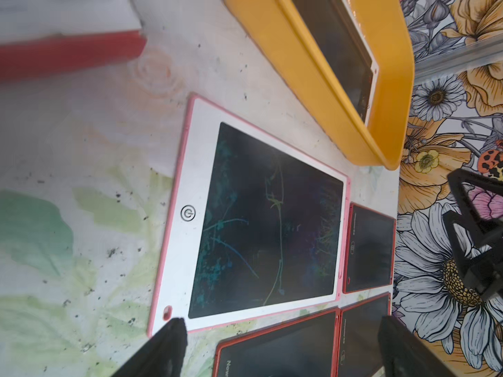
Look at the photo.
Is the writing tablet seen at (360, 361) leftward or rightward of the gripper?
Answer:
Right!
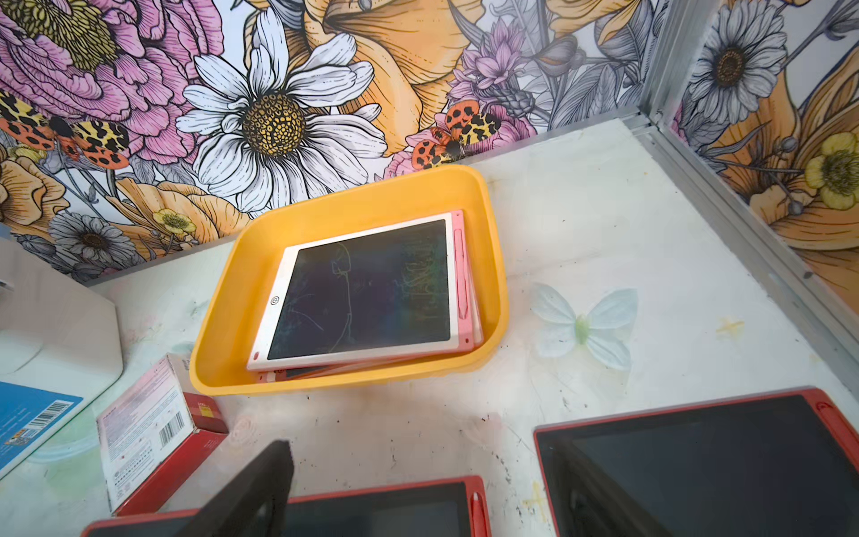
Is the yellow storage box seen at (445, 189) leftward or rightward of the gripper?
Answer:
Right!
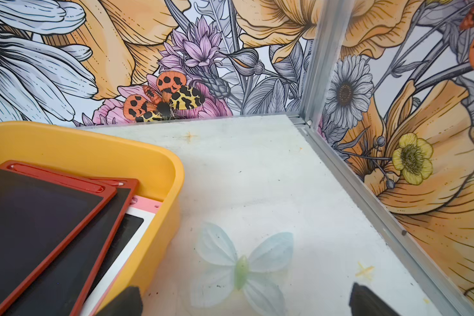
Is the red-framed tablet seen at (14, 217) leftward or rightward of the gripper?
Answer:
Left!
